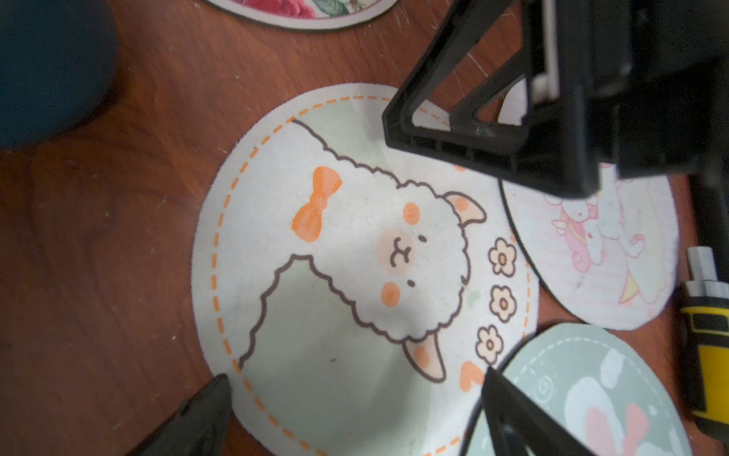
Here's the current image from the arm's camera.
Depth to point x=246, y=338, please. (in mm) Tell me briefly. Point x=246, y=338 has a depth from the camera of 102 mm.
Find the distance between the pink coaster at x=599, y=252 and the camera. (in mm) Answer in a sentence. Looking through the camera, the pink coaster at x=599, y=252 is about 171 mm away.
please estimate depth for the bunny coaster at x=583, y=394
(in mm) Answer in a sentence. The bunny coaster at x=583, y=394 is at a depth of 145 mm.
Quick one: depth of point x=507, y=216? (in mm) Answer in a sentence. From where the picture was taken, point x=507, y=216 is about 153 mm away.
Estimate the distance between the camera and point x=125, y=429. (in mm) Tell me briefly. Point x=125, y=429 is at a depth of 87 mm.
If I drew a straight line from point x=627, y=334 to the bunny coaster at x=583, y=394, how long would it be? (in mm) Answer in a sentence. Point x=627, y=334 and the bunny coaster at x=583, y=394 sit about 58 mm from each other.
